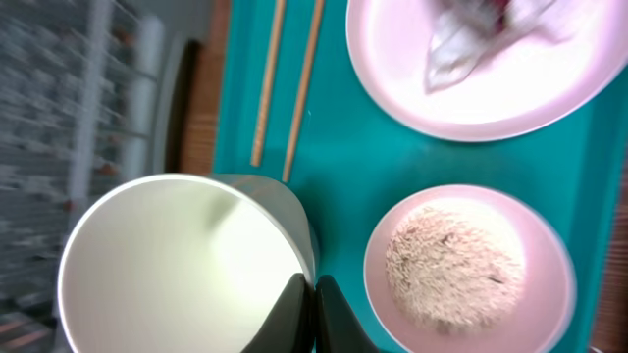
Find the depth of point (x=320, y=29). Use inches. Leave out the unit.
11.1
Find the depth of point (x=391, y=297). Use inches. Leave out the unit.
9.3
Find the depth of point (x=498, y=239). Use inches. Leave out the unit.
8.7
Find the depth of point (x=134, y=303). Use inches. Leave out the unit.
4.5
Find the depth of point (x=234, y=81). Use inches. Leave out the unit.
12.0
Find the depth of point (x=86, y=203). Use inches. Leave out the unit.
9.8
